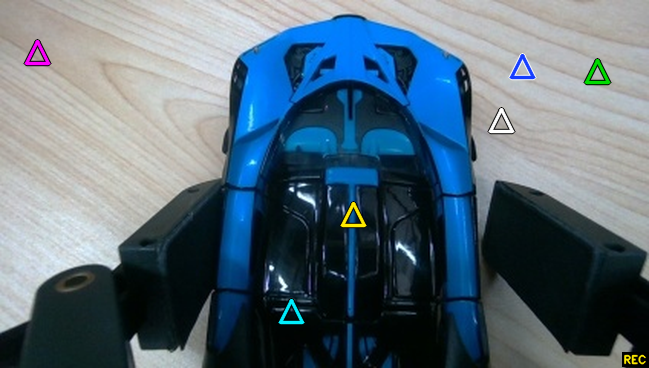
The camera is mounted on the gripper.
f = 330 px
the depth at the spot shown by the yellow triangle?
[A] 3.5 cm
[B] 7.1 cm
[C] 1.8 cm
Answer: B
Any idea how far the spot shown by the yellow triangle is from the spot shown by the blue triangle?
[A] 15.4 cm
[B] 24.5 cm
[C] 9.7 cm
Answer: C
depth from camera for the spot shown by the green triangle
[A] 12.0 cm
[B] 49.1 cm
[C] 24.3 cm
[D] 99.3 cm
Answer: A
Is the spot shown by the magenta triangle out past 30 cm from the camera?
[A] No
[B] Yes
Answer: A
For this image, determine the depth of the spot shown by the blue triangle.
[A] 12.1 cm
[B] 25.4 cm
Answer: A
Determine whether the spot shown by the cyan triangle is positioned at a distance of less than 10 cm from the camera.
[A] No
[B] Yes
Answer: B
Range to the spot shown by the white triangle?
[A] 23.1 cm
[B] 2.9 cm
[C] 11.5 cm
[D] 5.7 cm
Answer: C
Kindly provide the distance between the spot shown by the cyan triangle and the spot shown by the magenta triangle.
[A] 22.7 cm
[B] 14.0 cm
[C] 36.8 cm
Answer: B
